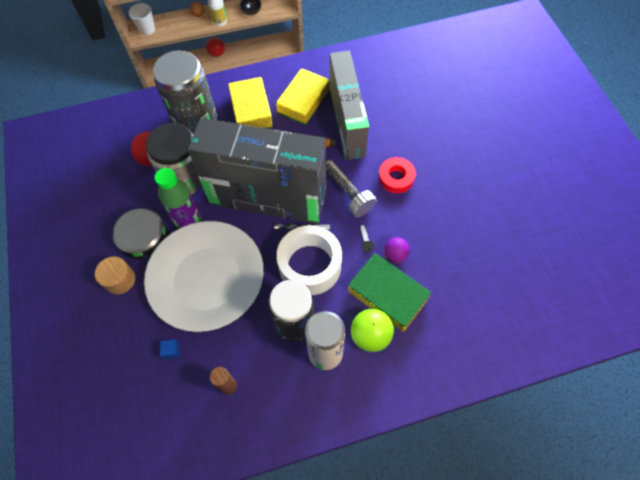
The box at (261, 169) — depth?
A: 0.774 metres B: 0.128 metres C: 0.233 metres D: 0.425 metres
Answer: A
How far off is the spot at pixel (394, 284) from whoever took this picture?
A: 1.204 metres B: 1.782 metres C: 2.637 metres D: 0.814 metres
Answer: D
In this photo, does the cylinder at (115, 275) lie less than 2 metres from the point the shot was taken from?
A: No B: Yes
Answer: B
